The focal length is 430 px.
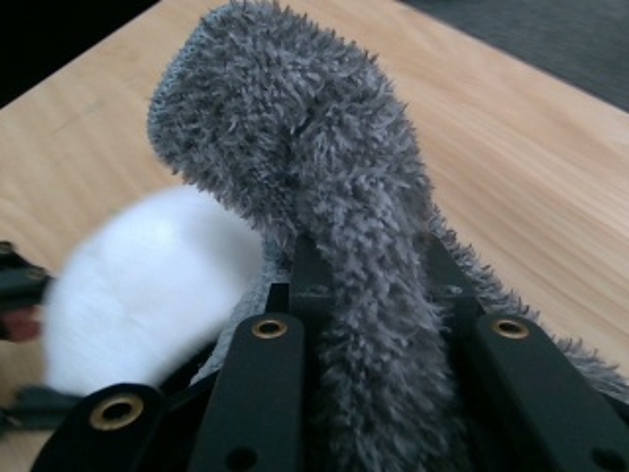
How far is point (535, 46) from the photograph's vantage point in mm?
1147

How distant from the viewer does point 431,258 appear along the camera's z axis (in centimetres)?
8.9

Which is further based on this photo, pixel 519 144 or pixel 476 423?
pixel 519 144

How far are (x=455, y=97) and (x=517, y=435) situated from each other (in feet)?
0.98

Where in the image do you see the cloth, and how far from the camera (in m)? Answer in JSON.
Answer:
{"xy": [307, 126], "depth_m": 0.093}

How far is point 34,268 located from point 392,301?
0.20 meters

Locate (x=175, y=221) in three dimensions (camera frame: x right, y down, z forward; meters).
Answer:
(-0.058, -0.006, 0.181)

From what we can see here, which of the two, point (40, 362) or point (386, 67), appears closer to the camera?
point (40, 362)

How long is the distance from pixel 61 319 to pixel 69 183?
0.658 feet

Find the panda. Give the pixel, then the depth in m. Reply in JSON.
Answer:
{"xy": [150, 286], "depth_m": 0.170}

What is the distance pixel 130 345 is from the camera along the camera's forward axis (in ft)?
0.54

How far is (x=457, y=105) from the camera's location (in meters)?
0.31

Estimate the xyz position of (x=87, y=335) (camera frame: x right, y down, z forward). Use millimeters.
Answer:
(-89, 39, 169)

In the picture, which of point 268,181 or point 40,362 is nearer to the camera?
point 268,181

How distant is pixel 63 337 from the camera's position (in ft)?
0.57

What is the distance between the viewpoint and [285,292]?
0.09 meters

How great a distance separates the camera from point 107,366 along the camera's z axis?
16.4 cm

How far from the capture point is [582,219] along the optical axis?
0.25m

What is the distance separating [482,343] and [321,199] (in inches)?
1.60
